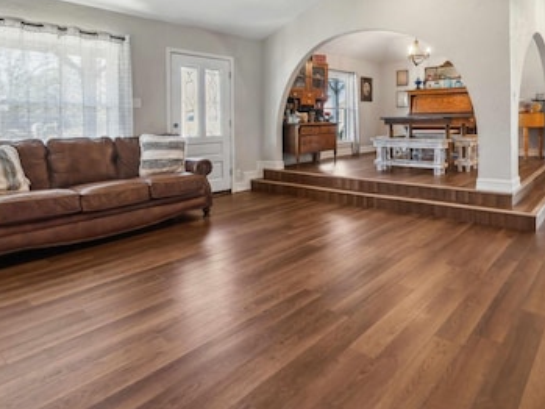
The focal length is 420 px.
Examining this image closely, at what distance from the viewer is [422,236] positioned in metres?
3.69

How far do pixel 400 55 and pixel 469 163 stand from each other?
15.6ft

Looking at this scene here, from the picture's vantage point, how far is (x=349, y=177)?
18.6 feet

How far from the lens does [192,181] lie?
4.90 m

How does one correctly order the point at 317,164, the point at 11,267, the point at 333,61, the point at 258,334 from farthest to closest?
the point at 333,61
the point at 317,164
the point at 11,267
the point at 258,334

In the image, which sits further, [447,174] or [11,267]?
[447,174]

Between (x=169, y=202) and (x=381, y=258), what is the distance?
2.54m

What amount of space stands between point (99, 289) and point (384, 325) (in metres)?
1.92

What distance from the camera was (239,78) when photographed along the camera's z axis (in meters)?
6.72

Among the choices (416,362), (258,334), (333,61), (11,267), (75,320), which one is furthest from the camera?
(333,61)

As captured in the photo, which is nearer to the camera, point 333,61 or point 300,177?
point 300,177

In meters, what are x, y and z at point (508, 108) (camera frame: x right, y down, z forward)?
(2.52, -1.02, 4.01)

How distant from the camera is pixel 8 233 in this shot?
3.77 metres

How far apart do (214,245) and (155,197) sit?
106 centimetres

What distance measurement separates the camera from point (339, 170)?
654cm

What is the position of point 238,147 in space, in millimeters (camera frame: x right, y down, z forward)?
(-468, -912, 6842)

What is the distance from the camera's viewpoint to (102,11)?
5.30 m

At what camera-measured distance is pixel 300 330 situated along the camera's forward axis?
2172mm

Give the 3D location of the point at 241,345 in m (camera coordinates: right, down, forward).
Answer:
(-0.12, 0.67, 2.09)

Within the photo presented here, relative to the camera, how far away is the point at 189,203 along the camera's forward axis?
4.94 m

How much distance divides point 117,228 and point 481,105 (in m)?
3.94

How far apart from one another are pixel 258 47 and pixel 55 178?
369cm
